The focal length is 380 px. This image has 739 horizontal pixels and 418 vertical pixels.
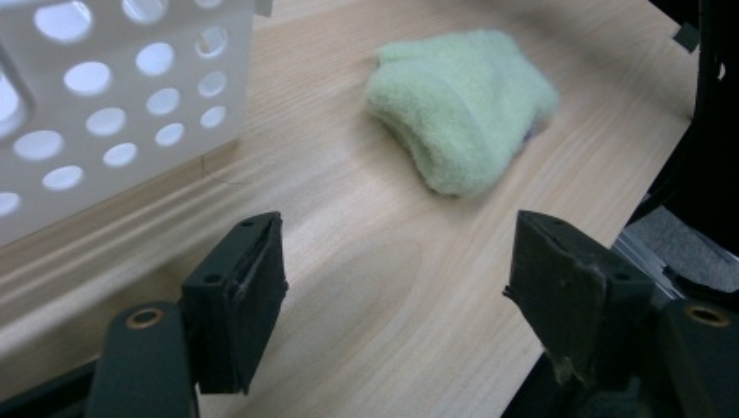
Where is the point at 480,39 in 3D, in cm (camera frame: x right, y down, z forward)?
(5.9, -9.1, 20.0)

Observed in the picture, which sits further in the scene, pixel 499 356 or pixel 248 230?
pixel 499 356

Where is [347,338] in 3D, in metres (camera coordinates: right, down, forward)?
(-0.007, 0.043, 0.126)

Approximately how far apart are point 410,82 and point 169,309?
0.403 feet

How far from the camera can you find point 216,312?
6.5 cm

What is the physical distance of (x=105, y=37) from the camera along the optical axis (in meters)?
0.078

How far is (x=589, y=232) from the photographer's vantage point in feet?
0.607

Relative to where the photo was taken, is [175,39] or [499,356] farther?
[499,356]

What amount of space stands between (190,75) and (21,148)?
4.2cm

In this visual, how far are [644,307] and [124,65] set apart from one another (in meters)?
0.117

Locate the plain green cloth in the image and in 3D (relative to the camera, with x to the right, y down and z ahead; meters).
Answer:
(462,105), at (0.038, -0.043, 0.155)

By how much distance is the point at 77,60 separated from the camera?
78 mm

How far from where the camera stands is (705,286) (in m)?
1.050

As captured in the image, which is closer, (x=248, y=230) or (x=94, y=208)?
(x=248, y=230)

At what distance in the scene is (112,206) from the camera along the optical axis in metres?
0.123

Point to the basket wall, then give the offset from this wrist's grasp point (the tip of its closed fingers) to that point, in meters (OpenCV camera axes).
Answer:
(112,96), offset (-0.072, -0.035, -0.022)

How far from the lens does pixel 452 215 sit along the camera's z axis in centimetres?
16.4

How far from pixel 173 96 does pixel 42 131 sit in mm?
31

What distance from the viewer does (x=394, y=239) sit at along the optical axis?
0.150m
